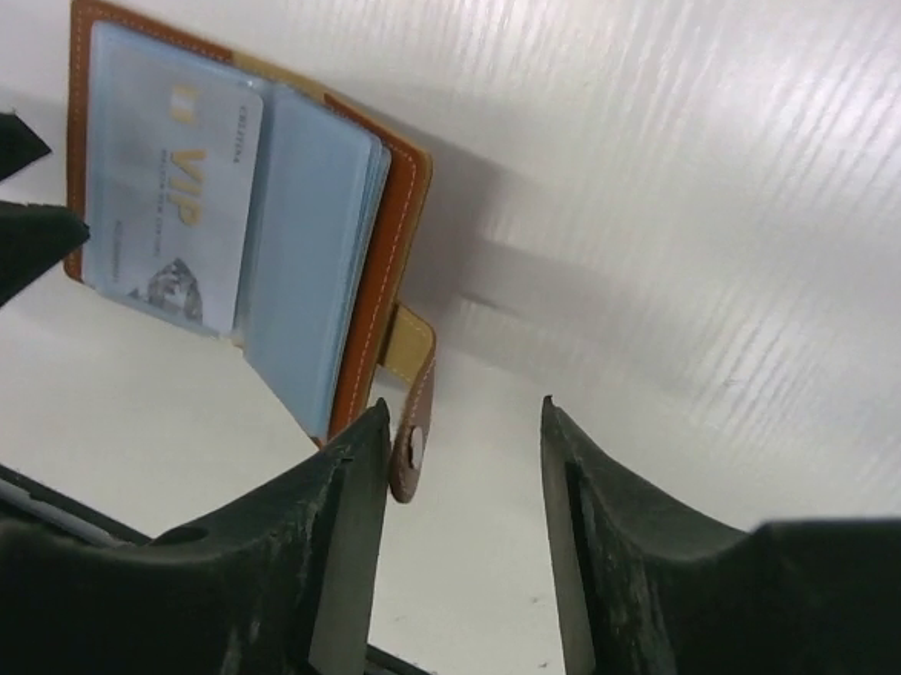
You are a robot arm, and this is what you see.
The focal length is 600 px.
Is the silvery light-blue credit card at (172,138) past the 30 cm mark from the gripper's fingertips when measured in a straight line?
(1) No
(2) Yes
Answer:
(1) No
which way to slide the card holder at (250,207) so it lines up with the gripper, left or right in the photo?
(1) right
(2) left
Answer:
(1) right
